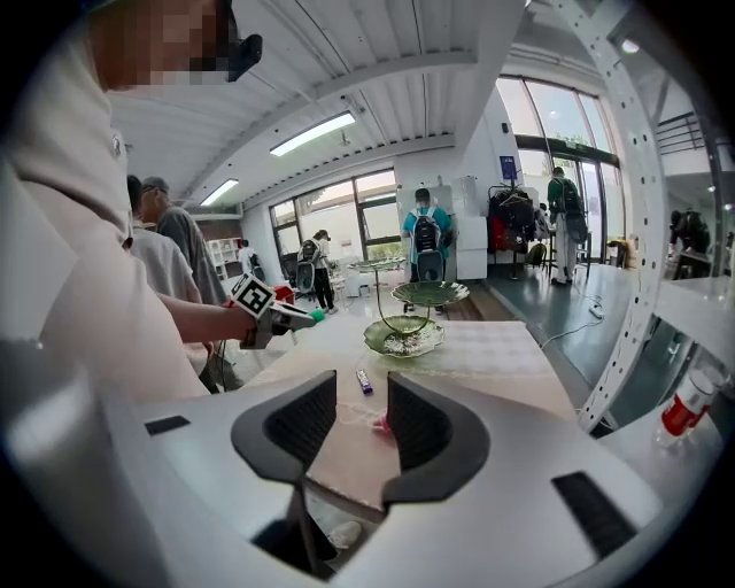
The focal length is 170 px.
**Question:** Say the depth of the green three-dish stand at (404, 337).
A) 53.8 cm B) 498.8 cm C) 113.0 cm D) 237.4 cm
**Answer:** A

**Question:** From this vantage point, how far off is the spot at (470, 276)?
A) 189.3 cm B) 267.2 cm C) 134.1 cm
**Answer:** B

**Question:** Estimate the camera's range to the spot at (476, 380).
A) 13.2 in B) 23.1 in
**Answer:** A

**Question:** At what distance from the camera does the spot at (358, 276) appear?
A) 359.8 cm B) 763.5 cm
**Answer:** A

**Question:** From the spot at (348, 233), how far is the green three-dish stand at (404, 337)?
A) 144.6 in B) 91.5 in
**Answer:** A

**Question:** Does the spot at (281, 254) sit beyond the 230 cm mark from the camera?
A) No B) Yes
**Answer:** B

